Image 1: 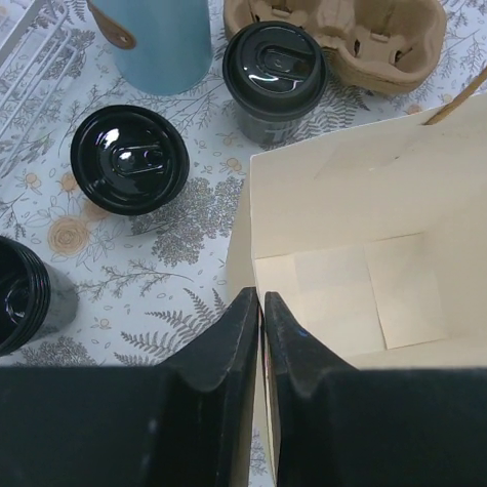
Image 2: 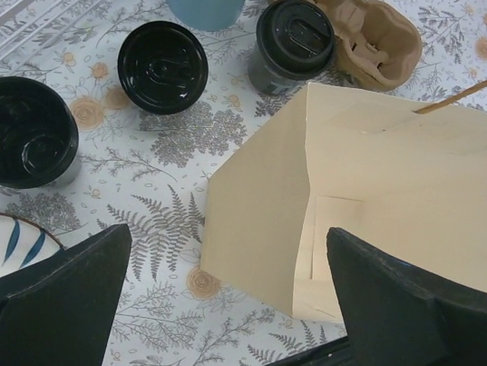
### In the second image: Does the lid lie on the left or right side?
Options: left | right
left

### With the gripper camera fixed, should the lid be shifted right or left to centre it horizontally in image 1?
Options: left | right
right

